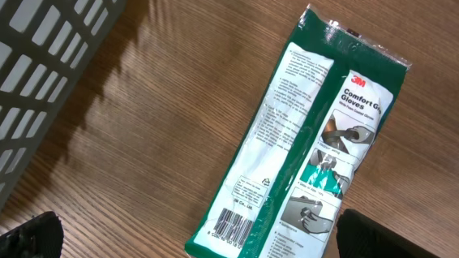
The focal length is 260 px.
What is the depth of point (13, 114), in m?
0.187
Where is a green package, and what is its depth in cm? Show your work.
Position in the image: (259, 238)
Opposite edges: (247, 130), (351, 182)
Span in pixels = √((351 - 247)² + (182 - 130)²) = 116 px
Actual span ≈ 12.2 cm
Depth = focal length · actual span / span in pixels = 260 · 12.2 / 116 = 27.3 cm
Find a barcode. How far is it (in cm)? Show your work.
Position in the image: (233, 226)
Opposite edges: (217, 221), (247, 235)
Span in pixels = √((247 - 217)² + (235 - 221)²) = 33 px
Actual span ≈ 3.5 cm
Depth = focal length · actual span / span in pixels = 260 · 3.5 / 33 = 27.6 cm
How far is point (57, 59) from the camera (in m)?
0.204
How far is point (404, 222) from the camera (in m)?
0.292
